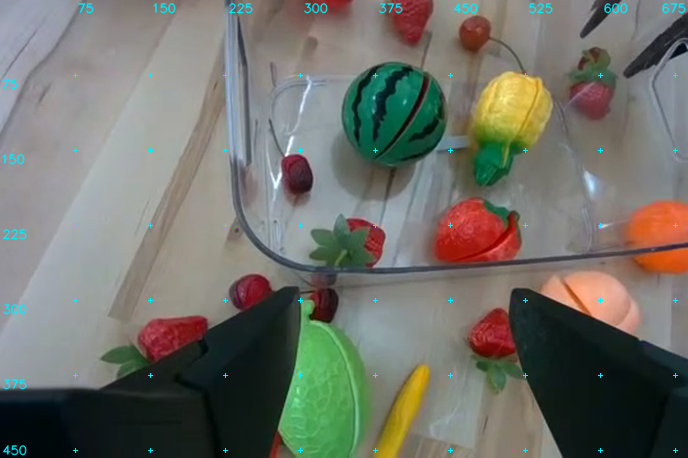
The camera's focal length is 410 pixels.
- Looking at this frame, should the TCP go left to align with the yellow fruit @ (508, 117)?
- No.
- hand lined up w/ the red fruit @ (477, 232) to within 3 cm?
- No.
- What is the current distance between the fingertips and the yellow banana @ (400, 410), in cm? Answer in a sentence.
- The yellow banana @ (400, 410) sits 14.8 cm from the gripper's fingertips.
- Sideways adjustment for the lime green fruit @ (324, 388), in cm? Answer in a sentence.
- The left/right gap between the gripper fingers and the lime green fruit @ (324, 388) measures 3.2 cm to the left.
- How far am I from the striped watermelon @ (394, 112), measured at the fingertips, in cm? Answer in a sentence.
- Measured at the fingertips, my distance to the striped watermelon @ (394, 112) is 14.4 cm.
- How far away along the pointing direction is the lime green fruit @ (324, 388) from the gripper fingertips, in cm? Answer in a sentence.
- In the pointing direction, the distance still to close between the jaws and the lime green fruit @ (324, 388) is 6.2 cm.
